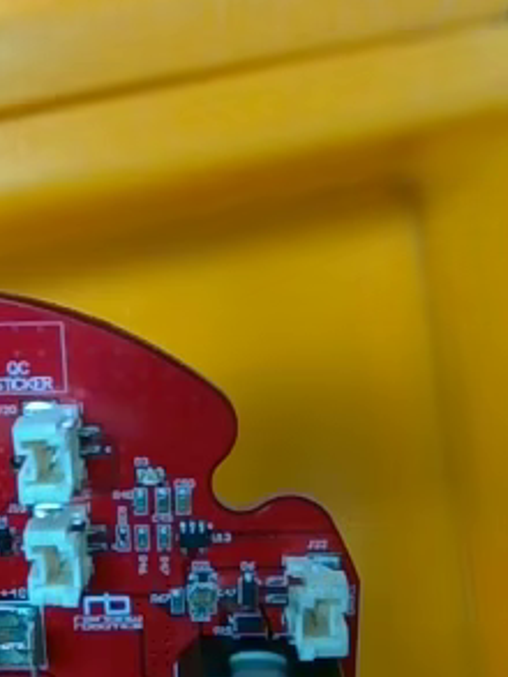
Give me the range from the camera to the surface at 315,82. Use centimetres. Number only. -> 16.5
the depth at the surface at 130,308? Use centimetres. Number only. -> 22.4
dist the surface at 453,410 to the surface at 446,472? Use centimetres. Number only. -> 1.8
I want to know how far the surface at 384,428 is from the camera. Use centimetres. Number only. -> 23.8
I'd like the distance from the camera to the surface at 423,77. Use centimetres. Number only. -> 16.8
